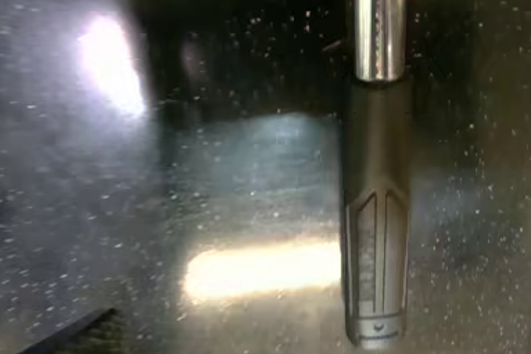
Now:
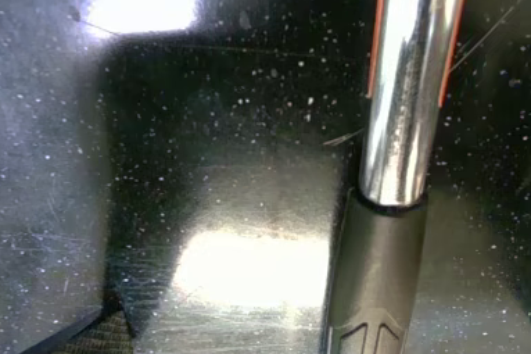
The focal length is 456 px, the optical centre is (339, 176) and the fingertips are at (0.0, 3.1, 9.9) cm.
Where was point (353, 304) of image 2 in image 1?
[362, 177]
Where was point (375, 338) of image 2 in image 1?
[383, 206]
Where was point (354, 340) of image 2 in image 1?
[367, 211]
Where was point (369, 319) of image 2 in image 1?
[376, 188]
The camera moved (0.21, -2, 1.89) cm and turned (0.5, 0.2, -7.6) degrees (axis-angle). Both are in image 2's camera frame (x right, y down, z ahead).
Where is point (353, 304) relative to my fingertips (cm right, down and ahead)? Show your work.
In image 1: (362, 177)
Lens distortion: small
With the camera's turn undone = (362, 177) rotated by (-0.5, -0.2, 7.6) degrees = (360, 184)
Parallax in y = 184 - 304 = -120 px
Pixels from centre = 184 - 176 = 8 px
Depth = (focal length * move down - pixels from centre * move ahead) / parallax = (456 * (-2) - 8 * 1.89) / (-120) = (-912 - 15.12) / (-120) = -927.12 / (-120) = 7.7 cm
Right of the camera = (x - centre x) * depth / focal length = (353 - 339) * 7.7 / 456 = 0.2 cm
Down from the camera = (y - centre y) * depth / focal length = (304 - 176) * 7.7 / 456 = 2.2 cm
From the fingertips = (right, down, depth) - fingertips = (0.2, 2.2, 7.7) - (0.0, 3.1, 9.9) = (0.2, -0.9, -2.2) cm
Between the fingers? no
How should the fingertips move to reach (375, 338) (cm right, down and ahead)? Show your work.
In image 1: (383, 206)
Lens distortion: small
With the camera's turn undone = (383, 206) rotated by (-0.5, -0.2, 7.6) degrees = (377, 215)
Parallax in y = 215 - 338 = -123 px
Pixels from centre = 215 - 176 = 39 px
Depth = (focal length * move down - pixels from centre * move ahead) / parallax = (456 * (-2) - 39 * 1.89) / (-123) = (-912 - 73.71) / (-123) = -985.71 / (-123) = 8.0 cm
Right of the camera = (x - centre x) * depth / focal length = (375 - 339) * 8.0 / 456 = 0.6 cm
Down from the camera = (y - centre y) * depth / focal length = (338 - 176) * 8.0 / 456 = 2.8 cm
From the fingertips = (right, down, depth) - fingertips = (0.6, 2.8, 8.0) - (0.0, 3.1, 9.9) = (0.6, -0.3, -1.9) cm
Between the fingers? maybe
